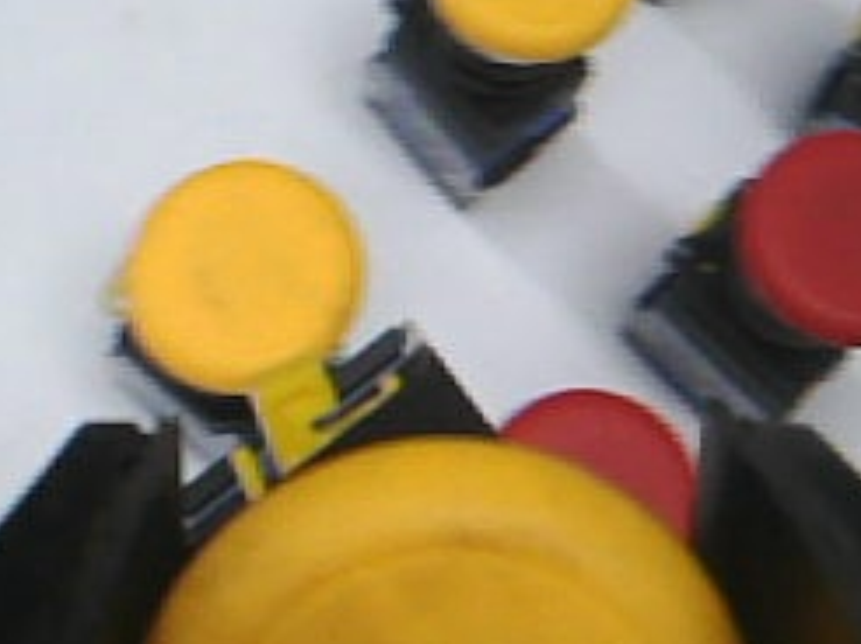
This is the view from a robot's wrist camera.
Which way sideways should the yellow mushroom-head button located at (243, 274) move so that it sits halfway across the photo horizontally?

right

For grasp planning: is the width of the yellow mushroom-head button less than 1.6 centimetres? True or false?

false

